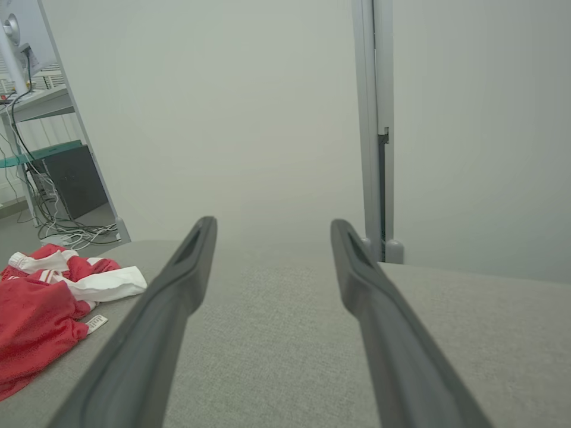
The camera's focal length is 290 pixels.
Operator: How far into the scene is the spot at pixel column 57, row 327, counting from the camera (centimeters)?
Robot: 32.0 centimetres
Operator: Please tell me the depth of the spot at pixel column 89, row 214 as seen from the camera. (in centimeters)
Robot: 214.0 centimetres
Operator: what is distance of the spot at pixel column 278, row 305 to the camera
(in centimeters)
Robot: 34.5 centimetres
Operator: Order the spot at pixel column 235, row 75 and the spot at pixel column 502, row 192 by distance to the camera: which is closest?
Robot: the spot at pixel column 502, row 192
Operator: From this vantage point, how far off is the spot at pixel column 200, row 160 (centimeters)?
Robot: 86.4 centimetres
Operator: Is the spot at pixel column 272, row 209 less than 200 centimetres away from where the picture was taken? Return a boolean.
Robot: true
